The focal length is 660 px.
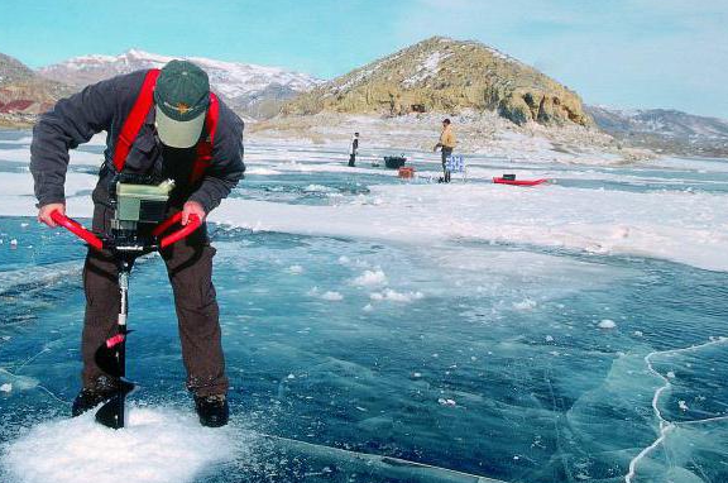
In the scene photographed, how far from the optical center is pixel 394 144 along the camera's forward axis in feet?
193

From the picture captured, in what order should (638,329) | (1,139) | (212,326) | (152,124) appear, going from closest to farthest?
(152,124) → (212,326) → (638,329) → (1,139)

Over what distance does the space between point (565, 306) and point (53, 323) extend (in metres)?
4.01

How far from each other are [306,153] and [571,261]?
102 ft

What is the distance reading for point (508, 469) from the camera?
2.82 metres

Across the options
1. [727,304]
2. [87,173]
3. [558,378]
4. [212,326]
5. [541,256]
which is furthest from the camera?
[87,173]

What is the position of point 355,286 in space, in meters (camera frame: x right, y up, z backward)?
(-0.08, -0.40, -5.92)

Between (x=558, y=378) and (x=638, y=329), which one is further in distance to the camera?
(x=638, y=329)

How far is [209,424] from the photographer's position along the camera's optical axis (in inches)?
117

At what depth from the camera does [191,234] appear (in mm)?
3001

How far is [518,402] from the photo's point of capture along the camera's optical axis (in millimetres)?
3543

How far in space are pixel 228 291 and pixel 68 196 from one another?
24.3ft

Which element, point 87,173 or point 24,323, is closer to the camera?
point 24,323

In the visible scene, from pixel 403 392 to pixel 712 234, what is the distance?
27.2 ft

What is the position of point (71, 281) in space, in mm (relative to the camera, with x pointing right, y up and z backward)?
(-2532, -344, -5620)

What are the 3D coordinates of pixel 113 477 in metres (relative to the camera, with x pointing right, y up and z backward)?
(-0.96, -0.90, -2.49)

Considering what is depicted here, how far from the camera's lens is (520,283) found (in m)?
6.39

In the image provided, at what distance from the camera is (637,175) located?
34.4 meters

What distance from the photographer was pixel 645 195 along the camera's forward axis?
18792mm

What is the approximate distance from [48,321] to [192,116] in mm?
2756

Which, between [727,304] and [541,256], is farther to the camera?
[541,256]

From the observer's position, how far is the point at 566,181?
2414 cm

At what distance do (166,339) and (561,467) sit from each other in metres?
2.56
